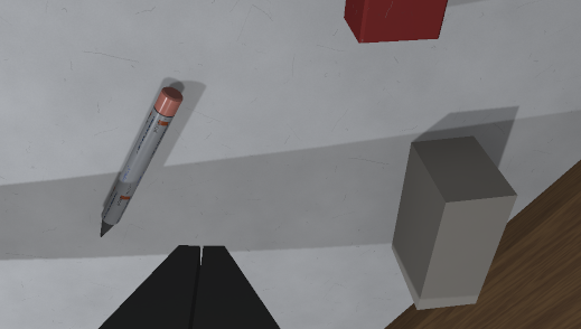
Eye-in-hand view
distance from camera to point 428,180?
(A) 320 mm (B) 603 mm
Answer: A
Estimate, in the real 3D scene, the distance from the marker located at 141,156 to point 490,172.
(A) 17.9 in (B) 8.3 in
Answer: B
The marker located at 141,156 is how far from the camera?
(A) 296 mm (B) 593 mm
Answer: A
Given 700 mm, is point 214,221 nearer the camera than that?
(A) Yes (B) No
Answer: A
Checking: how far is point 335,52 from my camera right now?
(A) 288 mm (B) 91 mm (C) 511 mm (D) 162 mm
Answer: A
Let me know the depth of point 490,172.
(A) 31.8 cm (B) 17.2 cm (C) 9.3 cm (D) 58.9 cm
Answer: A
